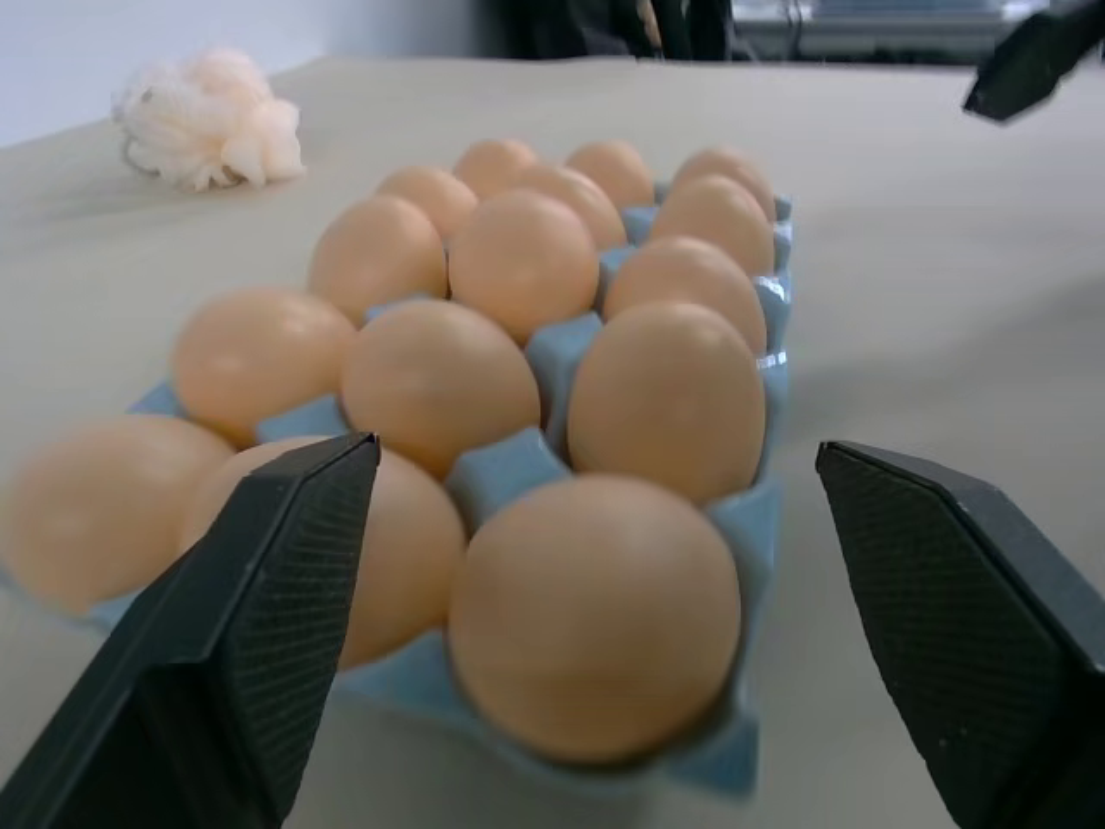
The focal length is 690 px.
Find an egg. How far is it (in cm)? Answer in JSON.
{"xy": [596, 605], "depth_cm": 9.1}
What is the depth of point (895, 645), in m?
0.080
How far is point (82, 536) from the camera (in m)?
0.121
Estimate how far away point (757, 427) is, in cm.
13.7
